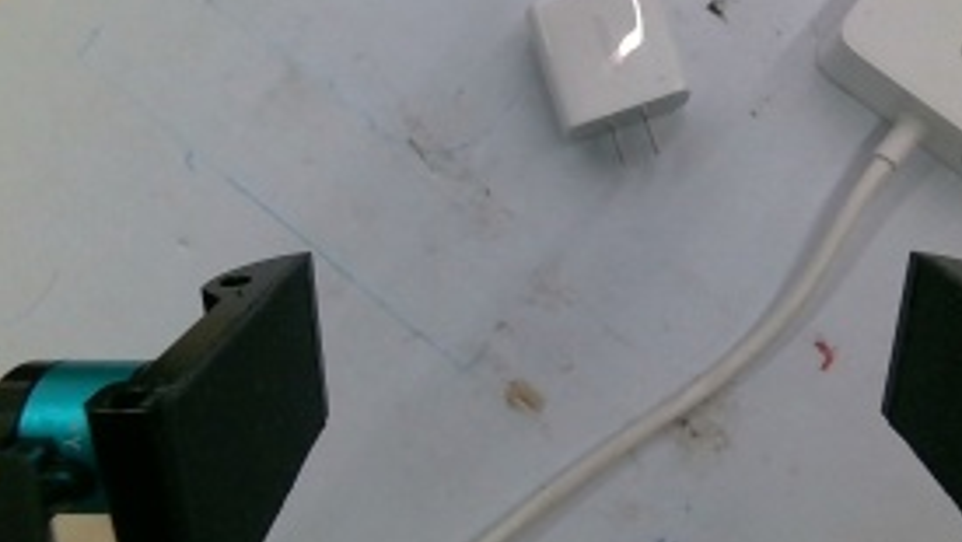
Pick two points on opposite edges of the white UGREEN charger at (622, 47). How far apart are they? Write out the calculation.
True span: about 4.6 cm
Opposite edges: (543, 74), (669, 32)
Span in pixels = sqrt((669 - 543)^2 + (74 - 32)^2) = 133 px
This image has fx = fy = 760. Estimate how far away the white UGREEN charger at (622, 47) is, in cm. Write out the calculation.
Distance = focal length * true span / span in pixels = 760 * 4.6 / 133 = 26.3 cm
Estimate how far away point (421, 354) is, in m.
0.29
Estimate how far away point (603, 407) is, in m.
0.28
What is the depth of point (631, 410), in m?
0.28
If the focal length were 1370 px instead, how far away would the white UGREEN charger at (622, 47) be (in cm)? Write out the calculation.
Distance = focal length * true span / span in pixels = 1370 * 4.6 / 133 = 47.4 cm
